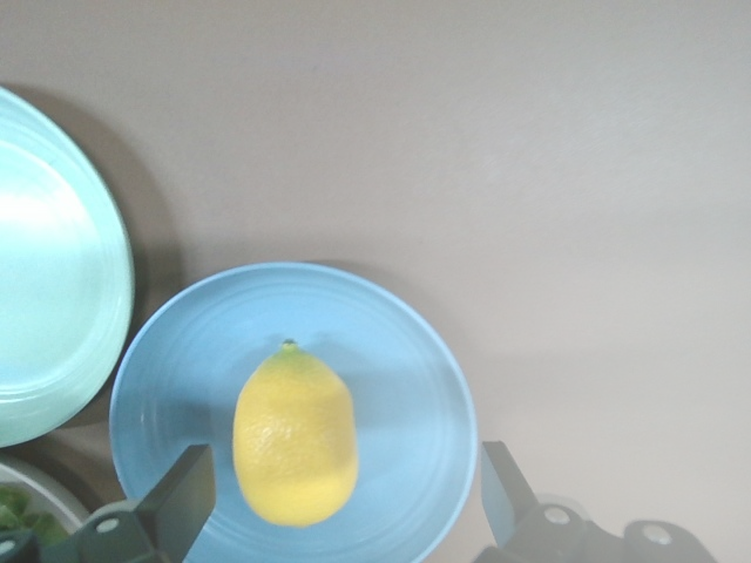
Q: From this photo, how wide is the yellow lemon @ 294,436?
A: The width across the yellow lemon @ 294,436 works out to 5.7 centimetres.
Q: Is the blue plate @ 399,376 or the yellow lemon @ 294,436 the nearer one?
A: Between the blue plate @ 399,376 and the yellow lemon @ 294,436, the one that comes first in depth is the yellow lemon.
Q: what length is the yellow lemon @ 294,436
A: At its longest, the yellow lemon @ 294,436 measures roughly 8.4 centimetres.
